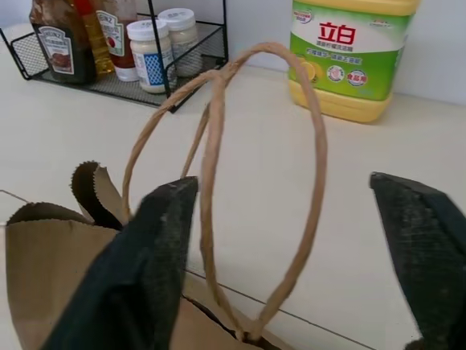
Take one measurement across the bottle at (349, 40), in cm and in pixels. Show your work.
Real size ~ 14.9 cm
Endpoints: (290, 37), (404, 43)
Size in pixels = sqrt((404 - 290)**2 + (43 - 37)**2) = 114 px
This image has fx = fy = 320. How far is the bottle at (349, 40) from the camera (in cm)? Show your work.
Distance = focal length * real size / size in pixels = 320 * 14.9 / 114 = 41.8 cm
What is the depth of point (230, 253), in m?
0.294
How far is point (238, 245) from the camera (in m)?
0.302
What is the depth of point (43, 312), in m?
0.183
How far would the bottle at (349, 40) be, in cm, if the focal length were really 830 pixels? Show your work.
Distance = focal length * real size / size in pixels = 830 * 14.9 / 114 = 108.5 cm
